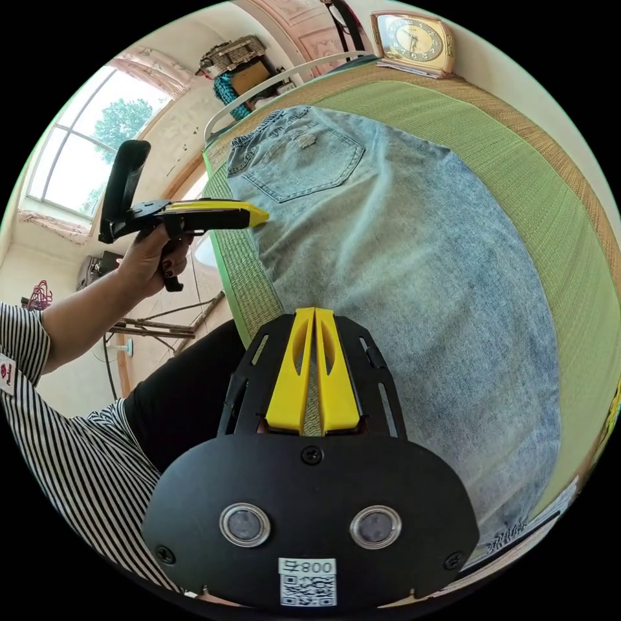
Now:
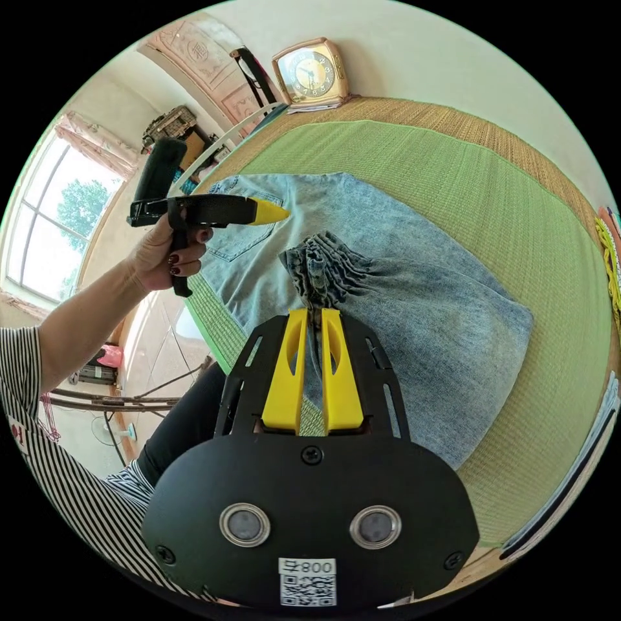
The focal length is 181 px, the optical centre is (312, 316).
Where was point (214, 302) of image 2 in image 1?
[246, 248]
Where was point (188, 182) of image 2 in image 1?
[241, 108]
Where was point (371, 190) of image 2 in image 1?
[479, 186]
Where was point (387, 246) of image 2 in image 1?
[483, 263]
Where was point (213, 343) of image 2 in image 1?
[234, 299]
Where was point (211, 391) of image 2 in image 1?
[221, 356]
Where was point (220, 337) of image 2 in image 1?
[246, 295]
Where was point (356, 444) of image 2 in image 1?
on the gripper
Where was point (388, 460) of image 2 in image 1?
on the gripper
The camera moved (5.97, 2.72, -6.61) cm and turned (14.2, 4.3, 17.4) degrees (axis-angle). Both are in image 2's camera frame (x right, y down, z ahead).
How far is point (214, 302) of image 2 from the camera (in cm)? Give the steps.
In image 1: (246, 248)
Lens distortion: too large to triangulate
Estimated depth ≈ 35.9 cm
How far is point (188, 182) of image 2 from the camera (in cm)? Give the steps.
In image 1: (241, 108)
Lens distortion: too large to triangulate
Estimated depth ≈ 170.8 cm
